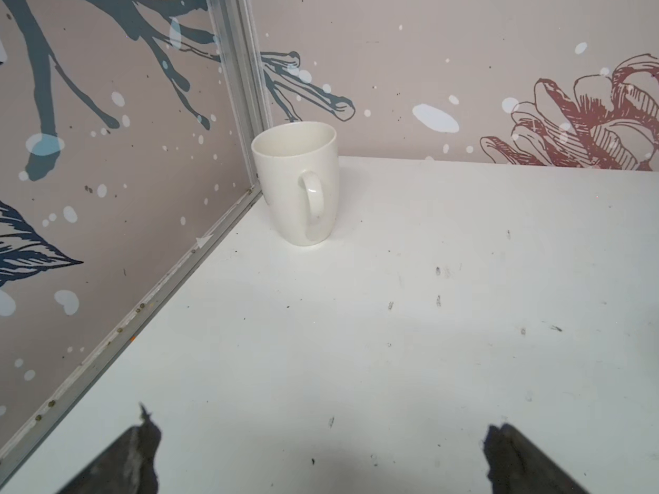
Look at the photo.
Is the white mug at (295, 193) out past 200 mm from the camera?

yes

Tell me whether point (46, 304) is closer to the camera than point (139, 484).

no

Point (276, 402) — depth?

244 mm

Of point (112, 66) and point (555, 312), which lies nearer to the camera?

point (555, 312)

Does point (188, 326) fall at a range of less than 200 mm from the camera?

no

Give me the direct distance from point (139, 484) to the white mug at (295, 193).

255 mm

